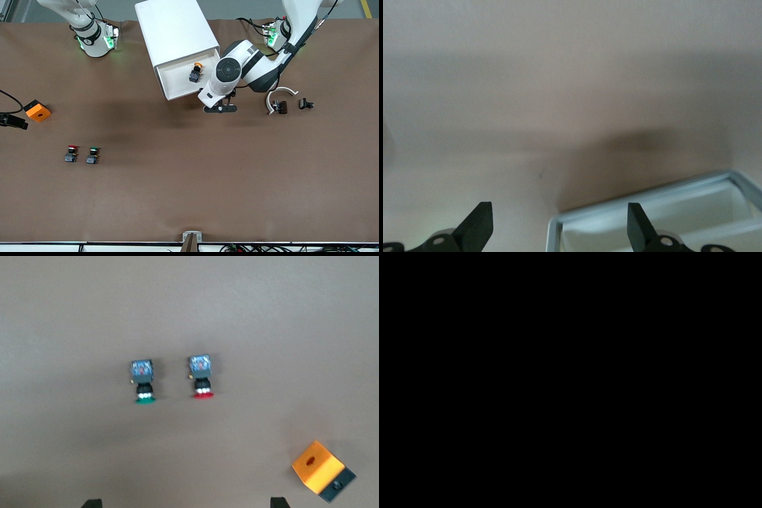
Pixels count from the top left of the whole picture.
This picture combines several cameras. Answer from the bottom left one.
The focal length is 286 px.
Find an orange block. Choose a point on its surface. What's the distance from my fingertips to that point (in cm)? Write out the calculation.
Where the fingertips would meet: at (186, 503), depth ≈ 16.4 cm
Orange block: at (321, 470), depth ≈ 49.5 cm
Forward = object depth − fingertip depth = 49.5 − 16.4 = 33.1 cm
Right of the fingertips ≈ 21.4 cm
Down from the fingertips ≈ 6.5 cm
Distance = √(forward² + right² + down²) = √(33.1² + 21.4² + 6.5²) = 39.9 cm
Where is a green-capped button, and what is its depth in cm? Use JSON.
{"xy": [143, 378], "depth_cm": 50.1}
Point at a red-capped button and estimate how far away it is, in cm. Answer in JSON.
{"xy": [201, 374], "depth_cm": 50.1}
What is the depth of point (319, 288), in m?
0.496
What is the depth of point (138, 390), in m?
0.510
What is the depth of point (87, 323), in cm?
50.3
